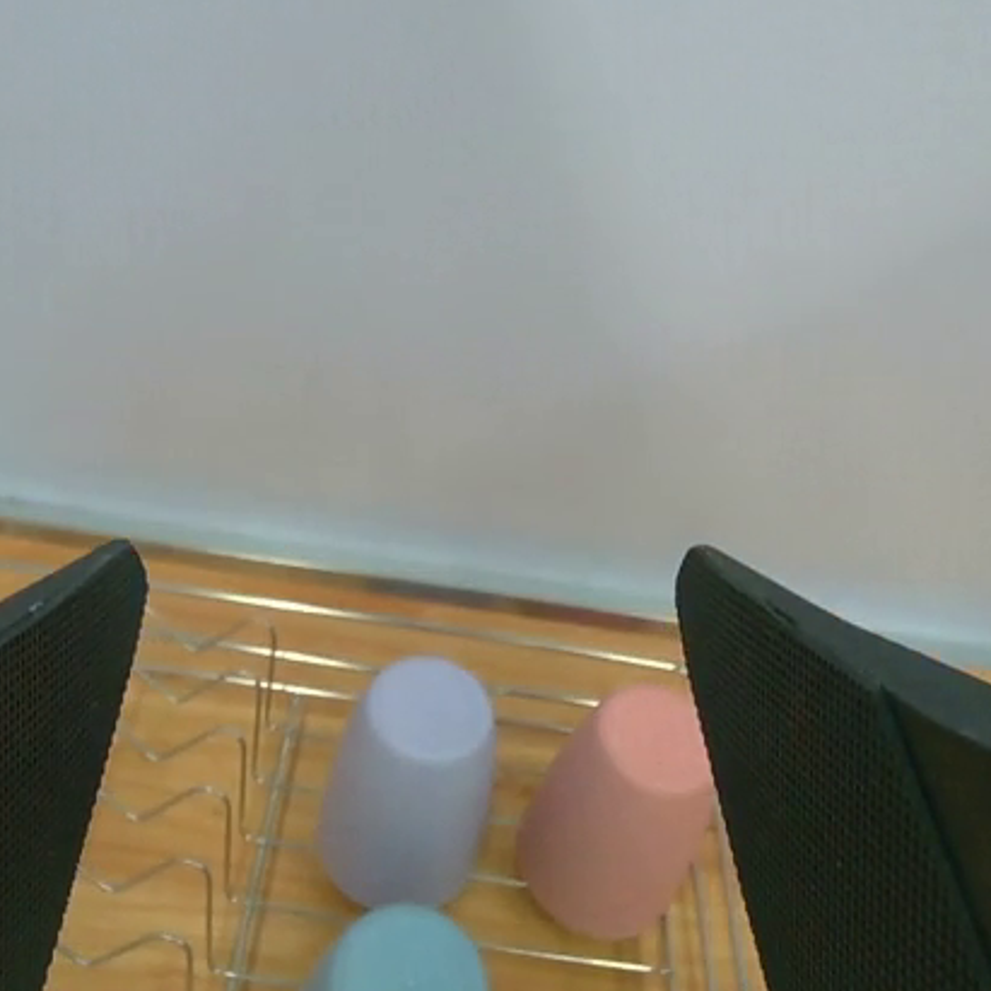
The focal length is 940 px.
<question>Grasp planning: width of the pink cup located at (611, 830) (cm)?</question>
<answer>Something like 6.9 cm.</answer>
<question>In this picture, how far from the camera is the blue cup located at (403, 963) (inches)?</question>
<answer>Around 12.1 in.</answer>
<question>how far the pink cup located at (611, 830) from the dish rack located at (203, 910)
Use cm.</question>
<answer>Straight line: 19.6 cm.</answer>
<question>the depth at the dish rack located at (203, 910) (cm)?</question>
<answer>Roughly 43.7 cm from the viewpoint.</answer>
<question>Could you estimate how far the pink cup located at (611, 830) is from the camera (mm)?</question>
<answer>Looks like 383 mm.</answer>
